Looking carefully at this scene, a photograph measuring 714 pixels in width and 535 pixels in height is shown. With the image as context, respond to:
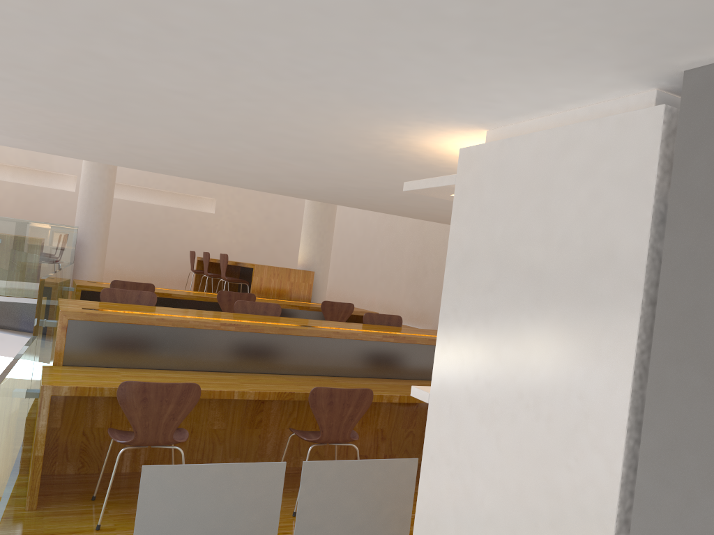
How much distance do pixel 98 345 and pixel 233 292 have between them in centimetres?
248

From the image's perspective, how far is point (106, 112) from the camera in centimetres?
111

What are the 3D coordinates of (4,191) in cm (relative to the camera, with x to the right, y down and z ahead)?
(-526, -113, 923)

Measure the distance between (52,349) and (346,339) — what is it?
189cm

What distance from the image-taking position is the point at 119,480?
3491mm

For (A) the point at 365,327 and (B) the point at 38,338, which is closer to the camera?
(B) the point at 38,338

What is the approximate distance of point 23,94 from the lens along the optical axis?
1.04 m

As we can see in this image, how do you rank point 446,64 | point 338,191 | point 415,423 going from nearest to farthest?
point 446,64, point 338,191, point 415,423

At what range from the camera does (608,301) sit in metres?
0.65

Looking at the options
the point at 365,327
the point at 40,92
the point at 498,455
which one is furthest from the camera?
the point at 365,327

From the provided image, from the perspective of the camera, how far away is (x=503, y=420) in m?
0.77

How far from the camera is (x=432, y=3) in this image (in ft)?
1.70

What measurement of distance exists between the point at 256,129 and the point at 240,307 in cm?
385

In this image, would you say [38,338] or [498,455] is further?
[38,338]

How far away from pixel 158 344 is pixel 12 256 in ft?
10.7

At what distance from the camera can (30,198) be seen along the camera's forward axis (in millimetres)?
9390

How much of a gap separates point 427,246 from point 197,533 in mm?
6952

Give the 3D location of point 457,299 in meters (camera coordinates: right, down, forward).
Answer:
(0.14, 0.05, 0.88)

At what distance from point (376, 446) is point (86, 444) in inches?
74.7

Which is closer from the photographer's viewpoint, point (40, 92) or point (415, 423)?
point (40, 92)

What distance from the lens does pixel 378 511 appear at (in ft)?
7.27

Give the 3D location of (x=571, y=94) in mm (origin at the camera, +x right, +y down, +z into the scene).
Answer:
(244, -197, 704)

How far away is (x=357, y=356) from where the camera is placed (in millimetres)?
4323
